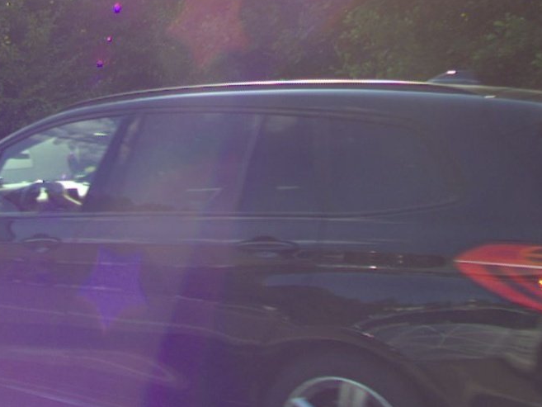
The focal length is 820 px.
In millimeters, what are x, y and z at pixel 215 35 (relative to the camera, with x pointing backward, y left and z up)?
(-13540, 897, 2681)

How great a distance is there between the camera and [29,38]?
435 inches

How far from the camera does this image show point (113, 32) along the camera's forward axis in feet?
44.1

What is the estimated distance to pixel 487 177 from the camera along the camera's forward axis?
292 cm

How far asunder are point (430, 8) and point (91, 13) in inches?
268

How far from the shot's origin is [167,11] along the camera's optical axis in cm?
1369

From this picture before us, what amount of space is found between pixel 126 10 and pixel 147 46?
95 cm

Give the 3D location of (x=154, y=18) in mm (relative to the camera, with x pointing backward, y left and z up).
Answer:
(-13246, 1865, 2915)

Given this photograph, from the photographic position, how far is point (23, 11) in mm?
11956

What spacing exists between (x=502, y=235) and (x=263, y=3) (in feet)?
28.7

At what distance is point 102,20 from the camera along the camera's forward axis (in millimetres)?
13366

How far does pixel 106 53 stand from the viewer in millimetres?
14561

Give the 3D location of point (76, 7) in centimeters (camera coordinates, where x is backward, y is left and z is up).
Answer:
(-1362, 329, 326)

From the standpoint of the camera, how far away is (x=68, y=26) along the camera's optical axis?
45.6 feet

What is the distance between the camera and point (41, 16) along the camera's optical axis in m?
11.4
